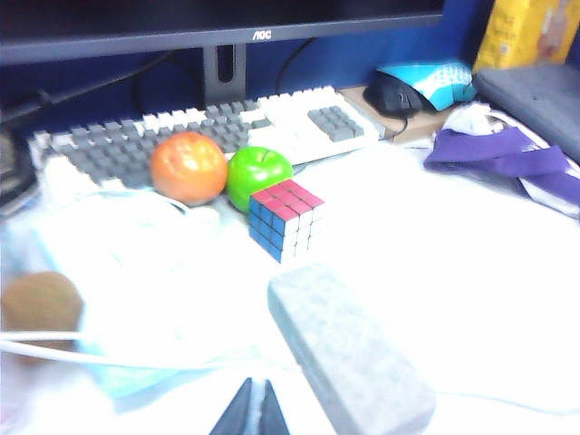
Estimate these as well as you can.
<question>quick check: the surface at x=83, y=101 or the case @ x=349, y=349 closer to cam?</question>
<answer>the case @ x=349, y=349</answer>
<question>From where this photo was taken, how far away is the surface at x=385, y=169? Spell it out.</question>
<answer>fifty-eight centimetres</answer>
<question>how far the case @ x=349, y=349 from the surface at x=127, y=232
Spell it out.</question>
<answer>twenty-three centimetres</answer>
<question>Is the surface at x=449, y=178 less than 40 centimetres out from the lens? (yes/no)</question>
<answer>no</answer>
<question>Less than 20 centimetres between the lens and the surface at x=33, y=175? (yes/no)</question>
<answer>no</answer>
